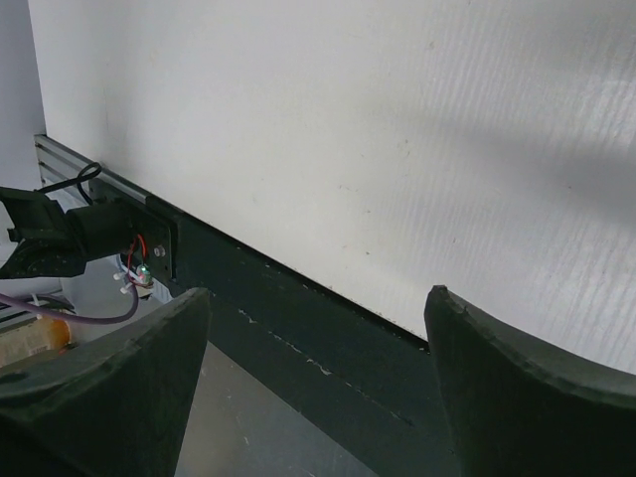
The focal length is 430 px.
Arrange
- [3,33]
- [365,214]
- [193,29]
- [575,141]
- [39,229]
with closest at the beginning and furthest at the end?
[575,141], [365,214], [193,29], [39,229], [3,33]

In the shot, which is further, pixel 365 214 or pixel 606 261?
pixel 365 214

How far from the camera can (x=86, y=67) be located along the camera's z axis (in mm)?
511

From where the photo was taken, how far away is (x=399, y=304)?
0.28 meters

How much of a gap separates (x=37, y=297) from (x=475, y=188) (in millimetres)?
806

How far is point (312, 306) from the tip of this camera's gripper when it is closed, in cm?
19.8

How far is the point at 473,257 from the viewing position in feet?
0.80

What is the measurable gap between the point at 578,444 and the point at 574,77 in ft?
0.59

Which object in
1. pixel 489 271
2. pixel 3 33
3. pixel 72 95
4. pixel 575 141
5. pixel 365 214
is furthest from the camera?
pixel 3 33

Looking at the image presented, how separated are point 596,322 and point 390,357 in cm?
13.4

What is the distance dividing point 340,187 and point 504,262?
11.7 cm

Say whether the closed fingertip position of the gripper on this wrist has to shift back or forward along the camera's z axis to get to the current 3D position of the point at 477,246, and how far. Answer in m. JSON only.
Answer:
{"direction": "forward", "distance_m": 0.090}

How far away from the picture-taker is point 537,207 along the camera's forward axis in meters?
0.21

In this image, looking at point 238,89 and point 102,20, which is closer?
point 238,89

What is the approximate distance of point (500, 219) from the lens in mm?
227

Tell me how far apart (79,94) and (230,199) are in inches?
12.33

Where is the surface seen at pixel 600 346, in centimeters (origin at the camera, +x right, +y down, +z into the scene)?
(14.0, 5.3, 20.8)

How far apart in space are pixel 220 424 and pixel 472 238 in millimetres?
403

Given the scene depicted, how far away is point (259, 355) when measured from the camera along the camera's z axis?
40.9 cm

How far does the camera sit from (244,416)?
0.46 m

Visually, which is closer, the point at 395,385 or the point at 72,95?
the point at 395,385

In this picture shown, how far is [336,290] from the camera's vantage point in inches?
12.63

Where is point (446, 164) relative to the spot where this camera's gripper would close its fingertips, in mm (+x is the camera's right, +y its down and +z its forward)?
(72, -61, 91)

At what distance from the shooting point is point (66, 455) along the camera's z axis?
0.212ft

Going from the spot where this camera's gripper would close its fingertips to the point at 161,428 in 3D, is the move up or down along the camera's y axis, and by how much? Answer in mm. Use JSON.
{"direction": "down", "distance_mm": 27}

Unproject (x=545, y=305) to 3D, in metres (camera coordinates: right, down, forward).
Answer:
(0.119, 0.035, 0.222)

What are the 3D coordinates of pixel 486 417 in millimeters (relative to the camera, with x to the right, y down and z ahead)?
(38, 41, 96)
